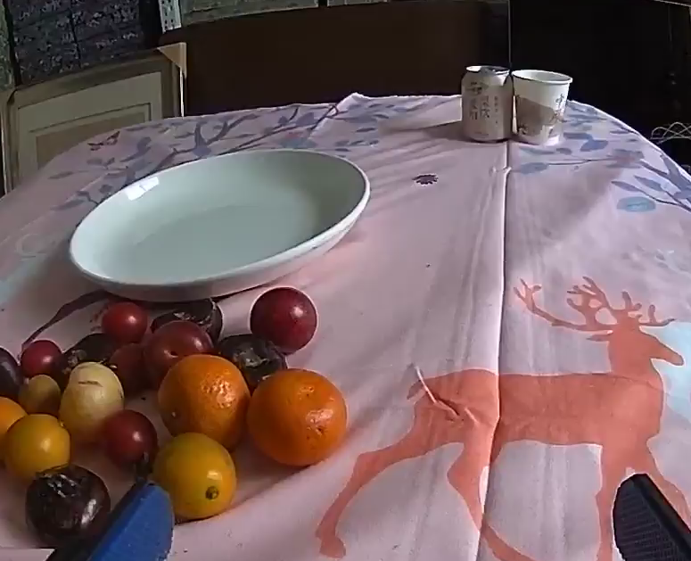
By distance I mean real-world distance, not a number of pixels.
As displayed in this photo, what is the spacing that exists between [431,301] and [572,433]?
5.52 inches

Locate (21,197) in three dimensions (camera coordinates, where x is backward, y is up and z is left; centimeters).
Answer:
(-64.1, 11.8, 43.5)

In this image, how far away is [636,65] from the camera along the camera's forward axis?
46.13 inches

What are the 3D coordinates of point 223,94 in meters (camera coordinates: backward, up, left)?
(-1.434, 0.513, 0.342)

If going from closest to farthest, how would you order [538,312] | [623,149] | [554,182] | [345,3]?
[538,312]
[554,182]
[623,149]
[345,3]

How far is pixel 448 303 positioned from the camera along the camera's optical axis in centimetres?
35.0

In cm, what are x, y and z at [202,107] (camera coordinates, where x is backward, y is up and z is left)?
(-144.8, 48.4, 40.2)

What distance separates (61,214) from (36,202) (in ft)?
0.273

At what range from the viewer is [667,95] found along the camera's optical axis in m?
1.186

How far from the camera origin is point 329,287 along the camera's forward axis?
1.263 ft

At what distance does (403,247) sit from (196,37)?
125.5 centimetres

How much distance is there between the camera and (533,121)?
2.025 ft

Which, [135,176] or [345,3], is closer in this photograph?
[135,176]

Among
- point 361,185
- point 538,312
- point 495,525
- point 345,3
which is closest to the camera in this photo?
point 495,525

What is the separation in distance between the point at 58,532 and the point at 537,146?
0.616 metres

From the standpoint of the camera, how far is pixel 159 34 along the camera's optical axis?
1.442 meters

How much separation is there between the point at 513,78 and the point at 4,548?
66.7 centimetres

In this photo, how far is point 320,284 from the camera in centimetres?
38.9

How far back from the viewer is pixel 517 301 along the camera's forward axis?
13.52 inches

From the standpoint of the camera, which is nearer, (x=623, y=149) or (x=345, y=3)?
(x=623, y=149)

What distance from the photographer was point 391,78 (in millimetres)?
1367

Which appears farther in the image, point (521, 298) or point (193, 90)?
point (193, 90)

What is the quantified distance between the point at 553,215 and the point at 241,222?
271mm
